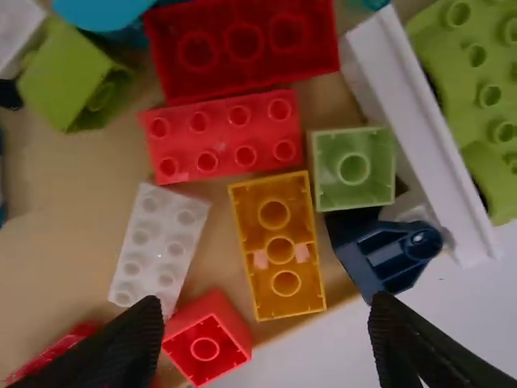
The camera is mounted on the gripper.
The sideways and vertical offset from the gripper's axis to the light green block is 35 millimeters to the right and 26 millimeters up.
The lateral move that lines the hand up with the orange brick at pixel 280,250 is 6 millimeters to the right.
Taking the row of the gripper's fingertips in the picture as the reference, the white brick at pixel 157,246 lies above it.
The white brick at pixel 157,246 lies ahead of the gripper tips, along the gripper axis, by 49 millimeters.
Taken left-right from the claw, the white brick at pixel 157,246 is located 50 millimeters to the left.
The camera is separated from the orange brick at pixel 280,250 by 136 millimeters.
